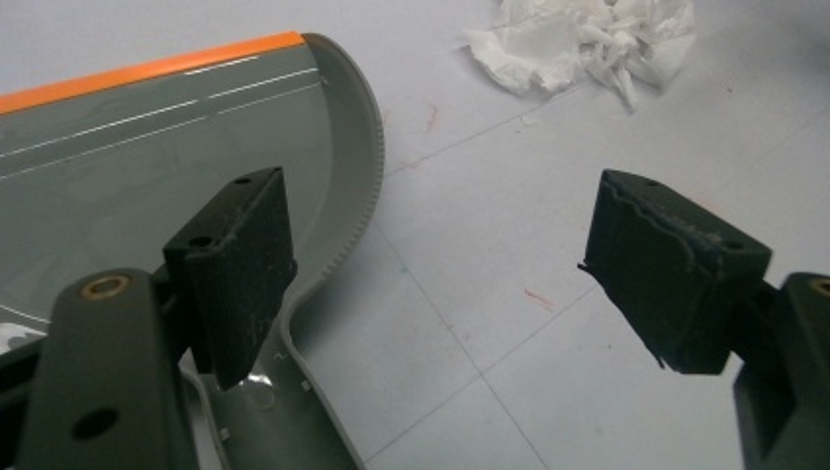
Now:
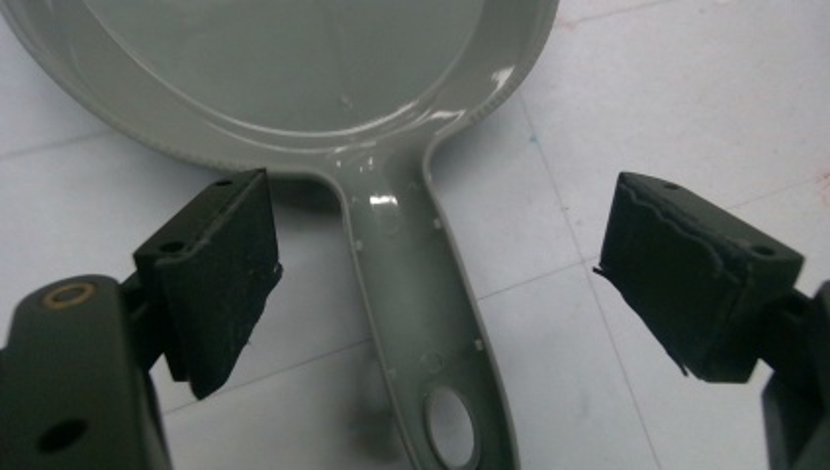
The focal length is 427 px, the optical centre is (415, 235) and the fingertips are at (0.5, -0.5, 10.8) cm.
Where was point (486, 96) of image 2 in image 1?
[341, 245]
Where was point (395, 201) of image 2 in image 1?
[266, 373]
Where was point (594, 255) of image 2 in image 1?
[489, 364]
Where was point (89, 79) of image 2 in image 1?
out of view
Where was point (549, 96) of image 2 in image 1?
[410, 228]
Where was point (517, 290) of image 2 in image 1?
[424, 424]
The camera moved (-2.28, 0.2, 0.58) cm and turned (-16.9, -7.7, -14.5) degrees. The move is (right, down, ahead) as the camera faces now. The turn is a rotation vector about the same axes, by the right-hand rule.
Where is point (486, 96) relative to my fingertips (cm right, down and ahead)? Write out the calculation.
Same point in image 1: (341, 245)
Lens distortion: small
Corrected for the turn = (341, 245) rotated by (16.9, 7.7, 14.5) degrees = (413, 106)
Shift in x = 413 - 486 = -73 px
Pixels from centre = 413 - 415 = -2 px
Depth = (focal length * move right - pixels from centre * move ahead) / shift = (427 * (-2.28) - (-2) * 0.58) / (-73) = (-973.56 - (-1.16)) / (-73) = -972.4 / (-73) = 13.3 cm
Right of the camera = (x - centre x) * depth / focal length = (486 - 415) * 13.3 / 427 = 2.2 cm
Down from the camera = (y - centre y) * depth / focal length = (96 - 235) * 13.3 / 427 = -4.3 cm
Offset = (right, down, depth) - fingertips = (2.2, -4.3, 13.3) - (0.5, -0.5, 10.8) = (1.7, -3.8, 2.5) cm
Between the fingers? no
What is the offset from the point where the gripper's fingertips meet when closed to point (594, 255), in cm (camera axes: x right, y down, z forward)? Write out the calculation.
Same point in image 1: (489, 364)
Lens distortion: small
Corrected for the turn = (489, 364) rotated by (16.9, 7.7, 14.5) degrees = (526, 258)
Shift in x = 526 - 594 = -68 px
Pixels from centre = 526 - 415 = 111 px
Depth = (focal length * move right - pixels from centre * move ahead) / shift = (427 * (-2.28) - 111 * 0.58) / (-68) = (-973.56 - 64.38) / (-68) = -1037.94 / (-68) = 15.3 cm
Right of the camera = (x - centre x) * depth / focal length = (594 - 415) * 15.3 / 427 = 6.4 cm
Down from the camera = (y - centre y) * depth / focal length = (255 - 235) * 15.3 / 427 = 0.7 cm
Offset = (right, down, depth) - fingertips = (6.4, 0.7, 15.3) - (0.5, -0.5, 10.8) = (5.9, 1.2, 4.5) cm
Between the fingers? no
